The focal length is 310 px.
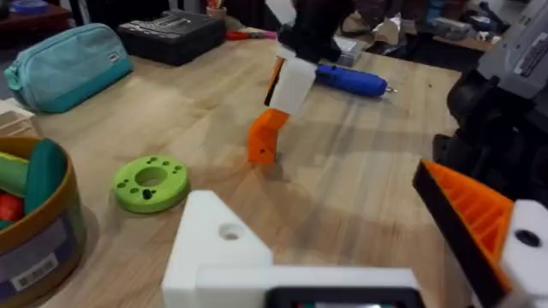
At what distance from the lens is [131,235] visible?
337mm

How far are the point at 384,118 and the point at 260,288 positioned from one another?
1.799ft

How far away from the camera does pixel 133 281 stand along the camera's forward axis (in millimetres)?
296

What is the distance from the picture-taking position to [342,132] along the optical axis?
539 mm

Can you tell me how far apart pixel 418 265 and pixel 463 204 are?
0.204 m

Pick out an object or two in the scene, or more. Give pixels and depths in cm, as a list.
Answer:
- teal pouch [64, 63]: 51.5 cm
- blue screwdriver [351, 79]: 64.9 cm
- bright green disc [151, 181]: 40.1 cm
- black case [172, 35]: 68.3 cm
- bare white holder [218, 249]: 12.3 cm
- bucket [34, 231]: 23.3 cm

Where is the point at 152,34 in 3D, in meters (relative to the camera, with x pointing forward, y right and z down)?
(0.680, -0.259, -0.267)

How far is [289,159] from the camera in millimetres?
466

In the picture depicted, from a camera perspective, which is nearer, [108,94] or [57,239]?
[57,239]

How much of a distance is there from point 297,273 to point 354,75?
0.607 meters

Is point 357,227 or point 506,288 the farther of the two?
point 357,227

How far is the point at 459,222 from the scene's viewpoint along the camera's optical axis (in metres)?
0.158

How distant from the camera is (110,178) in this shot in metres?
0.404

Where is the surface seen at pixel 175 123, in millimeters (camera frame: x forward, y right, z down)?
(519, -161, -56)

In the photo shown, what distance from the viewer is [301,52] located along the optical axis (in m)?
0.330

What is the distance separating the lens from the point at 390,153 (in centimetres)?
49.9

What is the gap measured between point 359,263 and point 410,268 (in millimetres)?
55

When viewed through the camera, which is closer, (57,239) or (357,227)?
(57,239)
